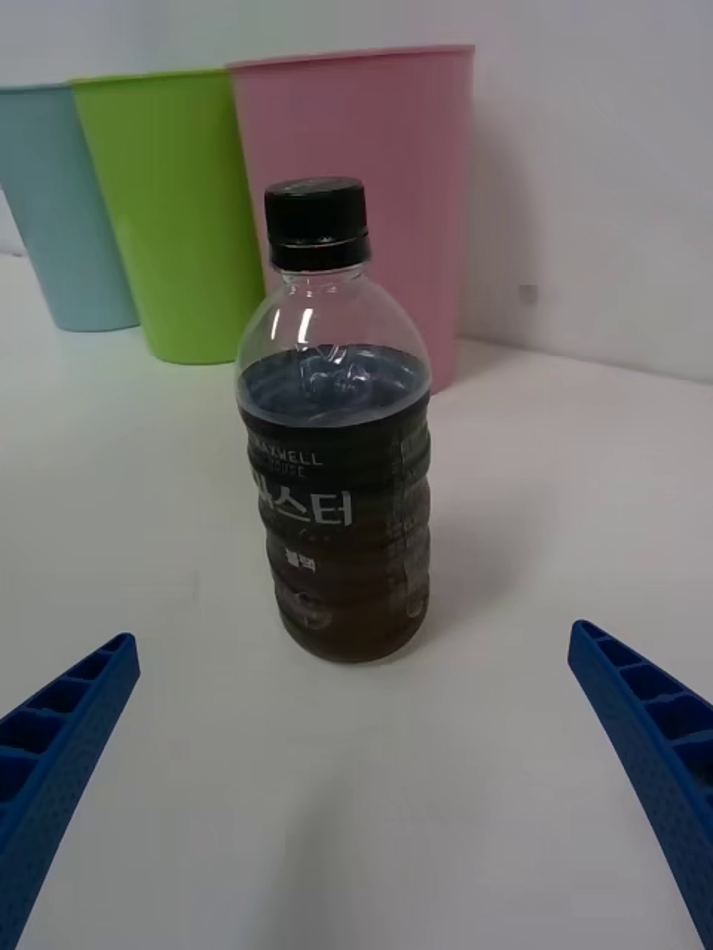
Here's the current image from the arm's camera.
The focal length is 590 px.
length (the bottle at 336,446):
177mm.
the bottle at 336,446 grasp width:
61mm.
